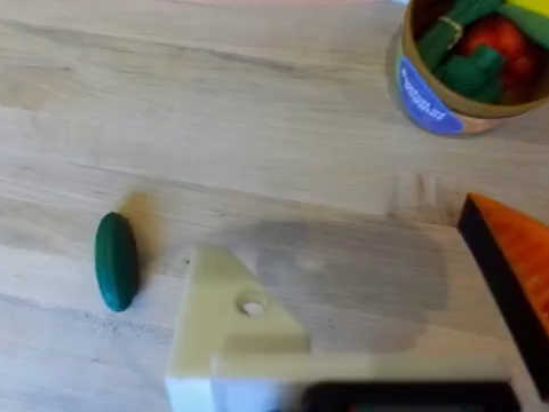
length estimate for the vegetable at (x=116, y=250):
87 millimeters
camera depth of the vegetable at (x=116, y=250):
373 millimeters
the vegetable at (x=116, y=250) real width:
38 millimeters
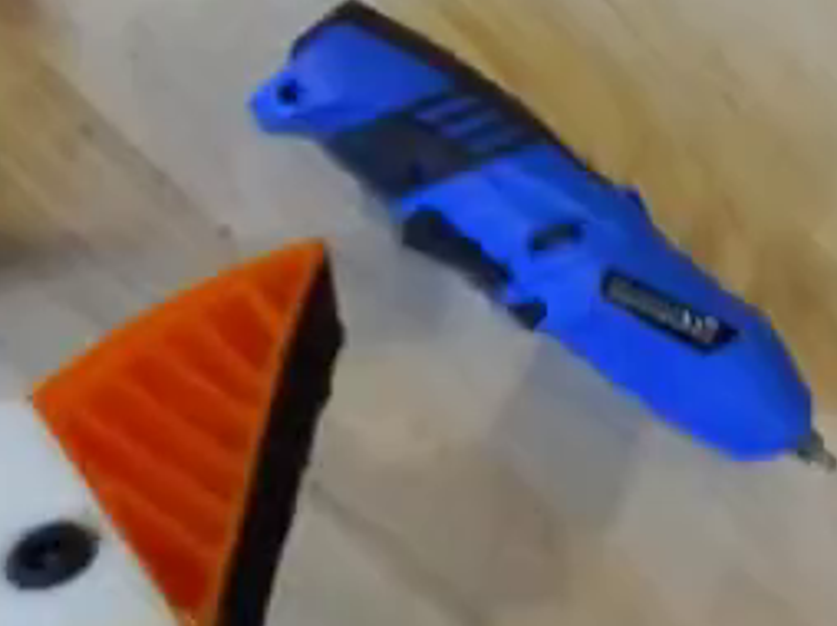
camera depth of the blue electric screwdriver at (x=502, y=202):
341 millimeters
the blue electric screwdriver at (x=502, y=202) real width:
48 millimeters
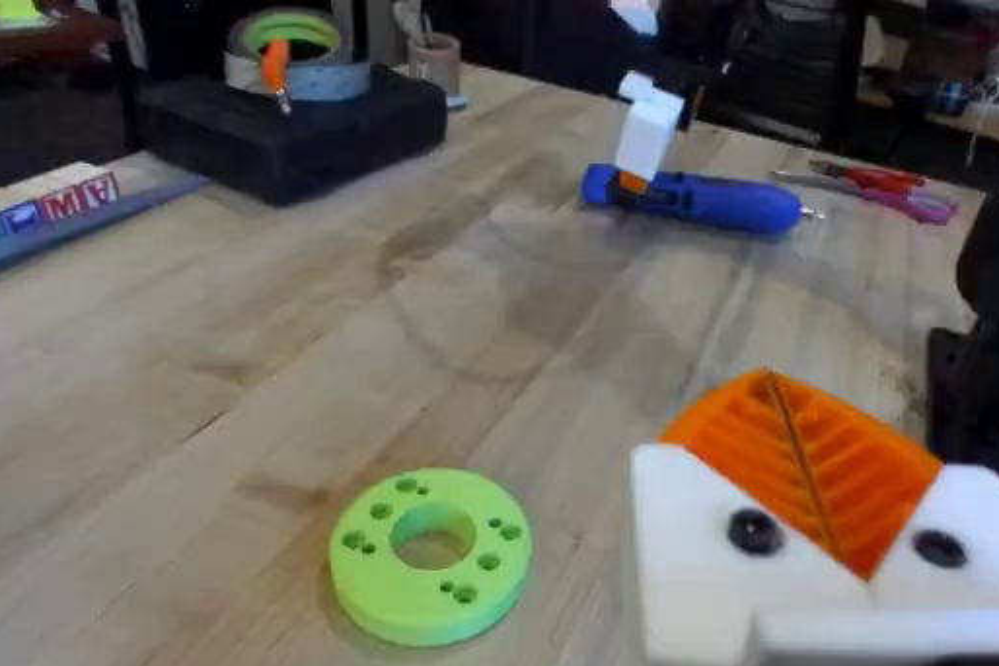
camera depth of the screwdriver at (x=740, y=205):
644 millimeters
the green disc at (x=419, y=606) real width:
86 millimeters
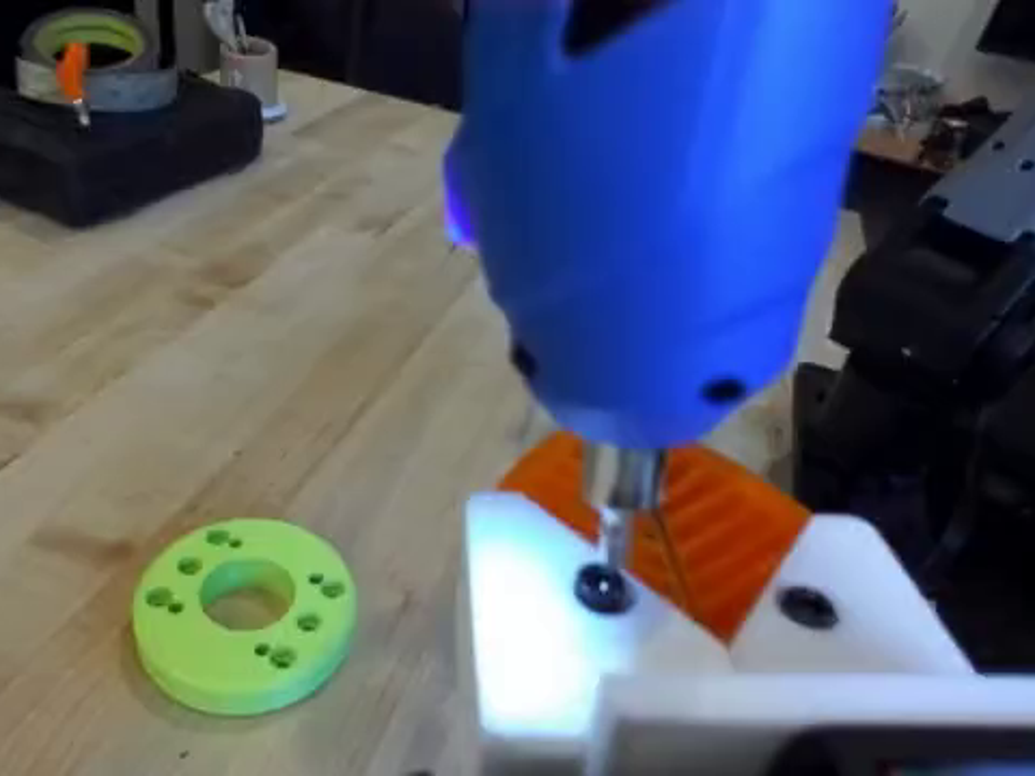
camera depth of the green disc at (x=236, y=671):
293 millimeters
